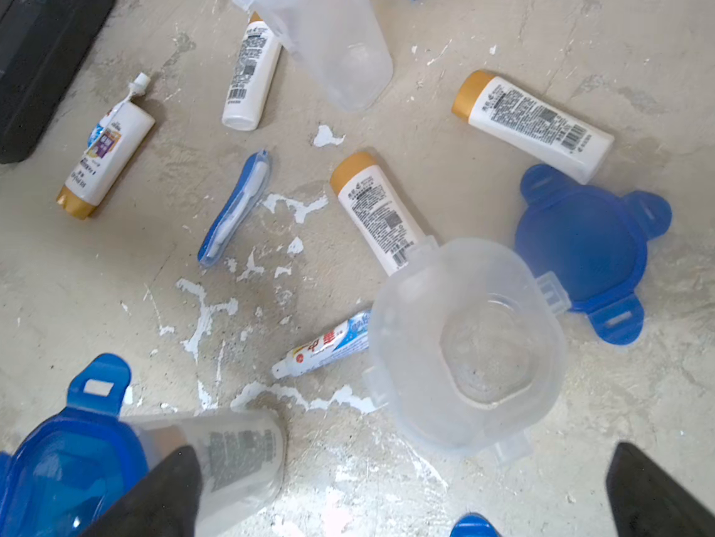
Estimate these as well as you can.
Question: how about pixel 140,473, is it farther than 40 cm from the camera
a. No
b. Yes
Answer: a

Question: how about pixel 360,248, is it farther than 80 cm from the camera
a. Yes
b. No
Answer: b

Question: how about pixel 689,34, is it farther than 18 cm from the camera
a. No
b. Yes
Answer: b

